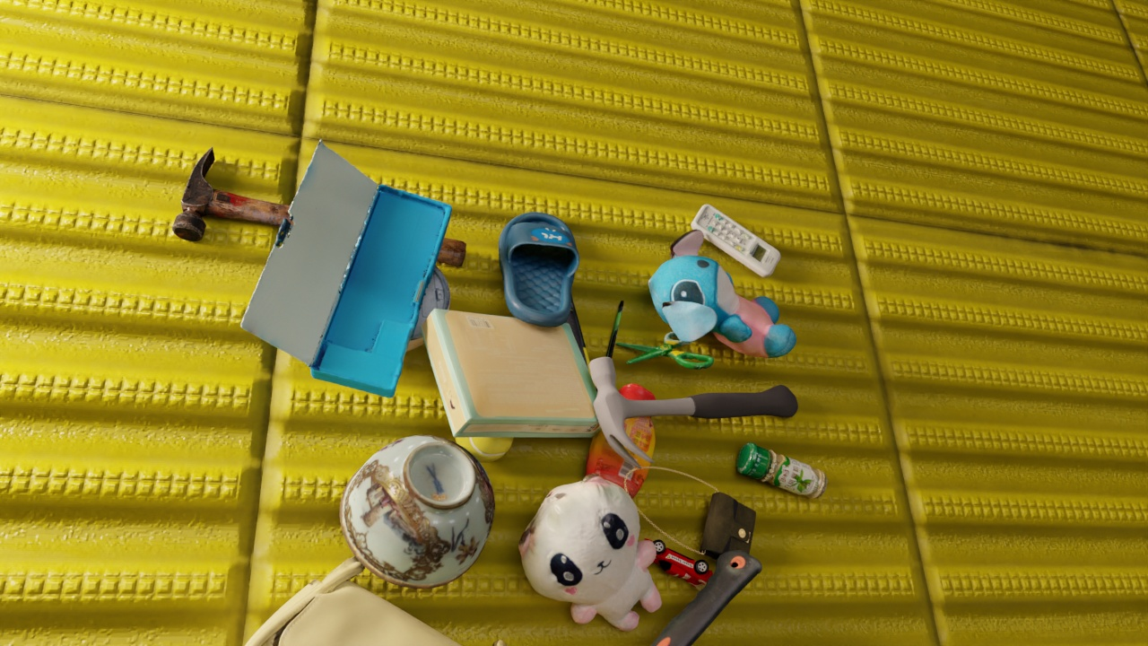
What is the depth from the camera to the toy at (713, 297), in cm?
106.8
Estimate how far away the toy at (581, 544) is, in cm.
88.0
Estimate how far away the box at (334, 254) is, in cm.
89.1
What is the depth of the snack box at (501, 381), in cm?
92.0
